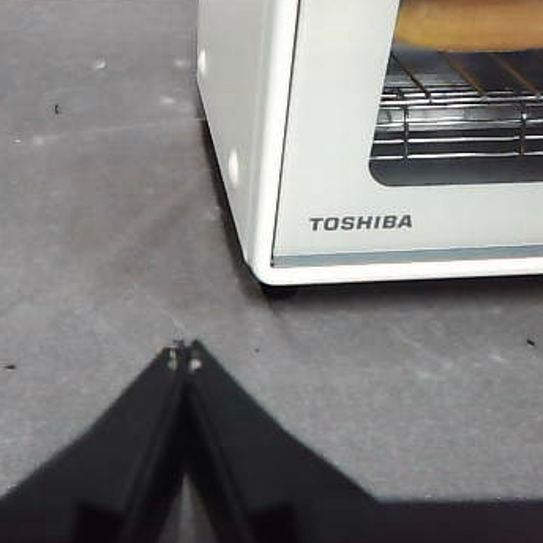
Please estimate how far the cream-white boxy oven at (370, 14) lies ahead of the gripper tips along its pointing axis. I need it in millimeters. 132
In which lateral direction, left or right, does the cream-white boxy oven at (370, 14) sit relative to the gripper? right
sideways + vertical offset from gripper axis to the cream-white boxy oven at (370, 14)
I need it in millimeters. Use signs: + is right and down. (58, -52)
